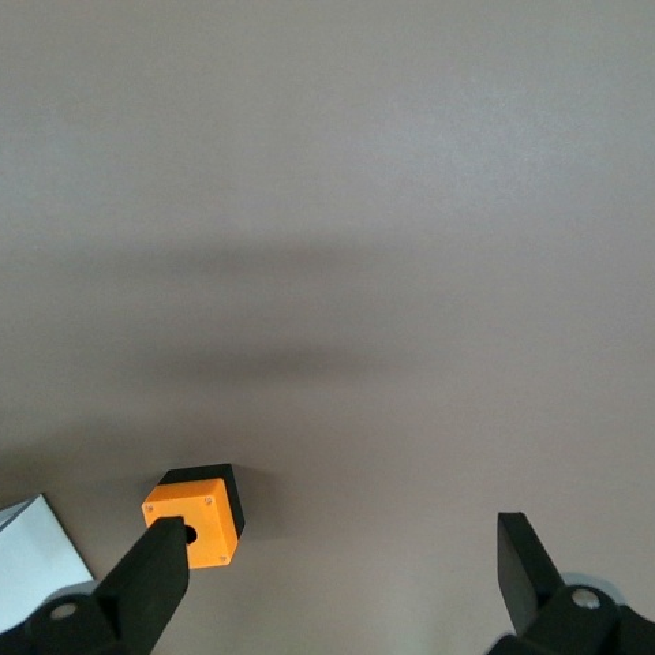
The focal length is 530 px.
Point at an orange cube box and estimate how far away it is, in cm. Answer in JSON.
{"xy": [194, 516], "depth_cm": 50.1}
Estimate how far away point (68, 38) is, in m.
0.453
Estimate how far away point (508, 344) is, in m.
0.519
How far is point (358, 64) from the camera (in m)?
0.456
